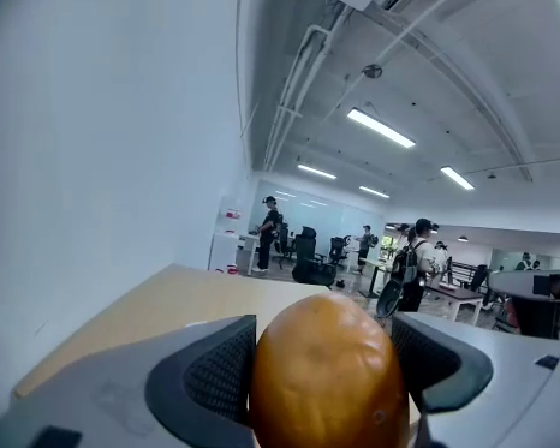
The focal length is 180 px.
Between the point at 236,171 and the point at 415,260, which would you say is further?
the point at 236,171

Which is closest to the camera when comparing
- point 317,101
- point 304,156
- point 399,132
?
point 399,132

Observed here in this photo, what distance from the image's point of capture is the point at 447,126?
7.030ft

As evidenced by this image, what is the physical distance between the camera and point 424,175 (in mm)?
4022

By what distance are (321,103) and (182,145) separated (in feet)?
10.69

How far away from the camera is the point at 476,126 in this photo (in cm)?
172.9

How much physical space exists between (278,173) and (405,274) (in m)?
4.27

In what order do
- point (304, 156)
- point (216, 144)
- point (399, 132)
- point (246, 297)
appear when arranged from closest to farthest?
point (246, 297)
point (216, 144)
point (399, 132)
point (304, 156)

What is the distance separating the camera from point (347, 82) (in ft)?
7.46

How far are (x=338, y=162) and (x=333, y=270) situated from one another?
11.306ft

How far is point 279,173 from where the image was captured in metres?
5.07

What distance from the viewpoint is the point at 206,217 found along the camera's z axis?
1.69 metres

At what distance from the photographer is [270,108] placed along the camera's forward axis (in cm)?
323.7

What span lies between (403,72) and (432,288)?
2863mm

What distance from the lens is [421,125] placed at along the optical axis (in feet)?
8.20

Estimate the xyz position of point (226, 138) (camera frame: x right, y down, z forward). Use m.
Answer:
(-0.507, -0.767, 1.601)

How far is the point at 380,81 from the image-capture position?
2.03 metres

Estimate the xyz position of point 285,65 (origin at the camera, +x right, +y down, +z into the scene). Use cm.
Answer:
(-4.1, -229.6, 218.7)

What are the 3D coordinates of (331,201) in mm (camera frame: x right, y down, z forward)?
(1454, -672, 5065)

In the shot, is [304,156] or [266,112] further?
[304,156]

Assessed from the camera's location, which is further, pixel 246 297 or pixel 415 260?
pixel 415 260

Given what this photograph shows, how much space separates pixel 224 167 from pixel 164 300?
5.001ft

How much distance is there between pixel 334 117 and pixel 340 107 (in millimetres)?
359
